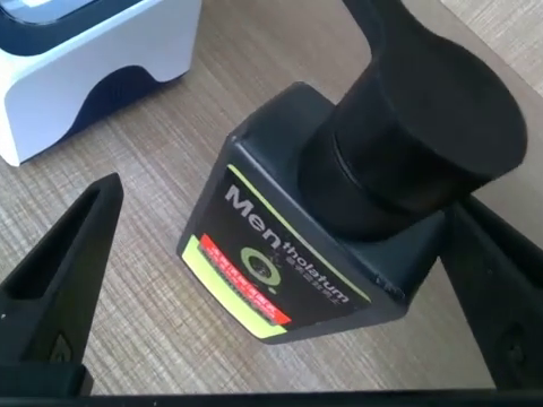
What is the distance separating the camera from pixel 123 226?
162 mm

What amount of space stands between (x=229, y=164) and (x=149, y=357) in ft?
0.319

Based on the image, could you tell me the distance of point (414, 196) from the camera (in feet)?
0.234

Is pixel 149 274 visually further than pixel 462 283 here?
Yes

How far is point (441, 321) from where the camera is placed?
0.684 ft

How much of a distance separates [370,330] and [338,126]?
0.470 ft

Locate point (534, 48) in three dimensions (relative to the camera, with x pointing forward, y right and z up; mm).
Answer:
(344, 229, 137)

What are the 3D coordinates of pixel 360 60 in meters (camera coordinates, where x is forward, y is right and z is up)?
(0.278, 0.064, 0.106)

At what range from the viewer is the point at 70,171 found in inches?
6.39

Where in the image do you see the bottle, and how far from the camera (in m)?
(266, 266), 0.113 m

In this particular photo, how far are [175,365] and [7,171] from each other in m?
0.112

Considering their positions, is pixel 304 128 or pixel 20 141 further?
pixel 20 141

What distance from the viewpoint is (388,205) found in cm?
7.6

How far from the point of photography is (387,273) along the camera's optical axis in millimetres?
91

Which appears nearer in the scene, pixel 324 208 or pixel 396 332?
pixel 324 208

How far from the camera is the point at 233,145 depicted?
0.089 m

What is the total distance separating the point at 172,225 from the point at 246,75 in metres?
0.112

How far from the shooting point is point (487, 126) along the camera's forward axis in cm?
6.8
